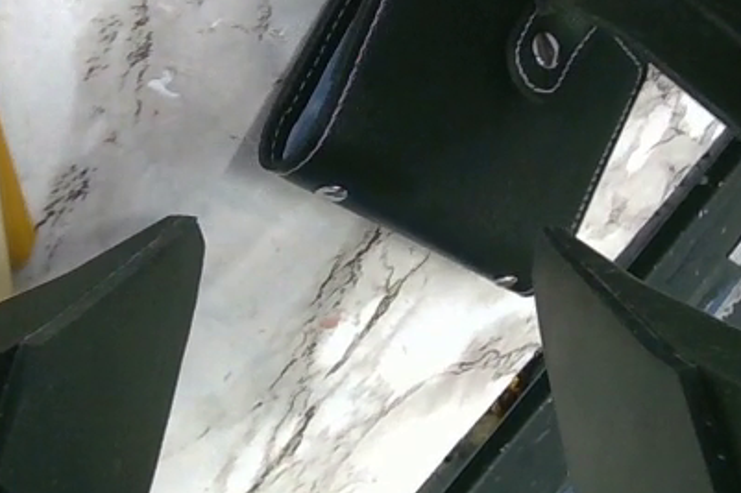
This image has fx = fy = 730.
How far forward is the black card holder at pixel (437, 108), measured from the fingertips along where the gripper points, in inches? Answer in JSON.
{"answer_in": 1.5}

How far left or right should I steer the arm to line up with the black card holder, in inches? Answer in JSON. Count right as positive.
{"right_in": 0.7}

